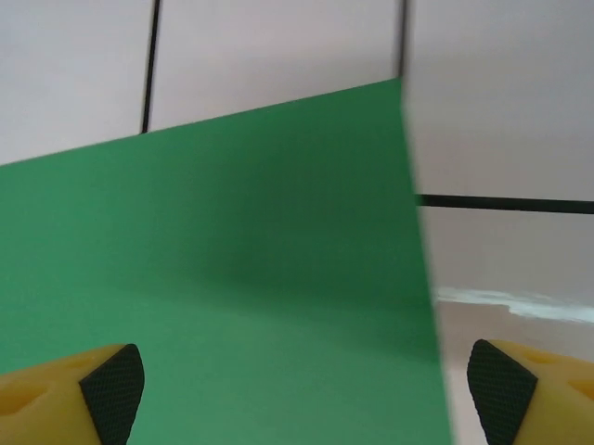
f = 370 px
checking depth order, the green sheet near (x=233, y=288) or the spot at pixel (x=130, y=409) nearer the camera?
the spot at pixel (x=130, y=409)

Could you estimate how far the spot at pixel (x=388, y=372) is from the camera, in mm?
about 122 mm

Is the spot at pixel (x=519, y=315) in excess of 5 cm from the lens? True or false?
true

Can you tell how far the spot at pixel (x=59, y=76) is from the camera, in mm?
about 160 mm

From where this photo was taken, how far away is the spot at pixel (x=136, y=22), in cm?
about 15.3 cm

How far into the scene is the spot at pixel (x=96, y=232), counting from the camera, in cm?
about 15.2 cm

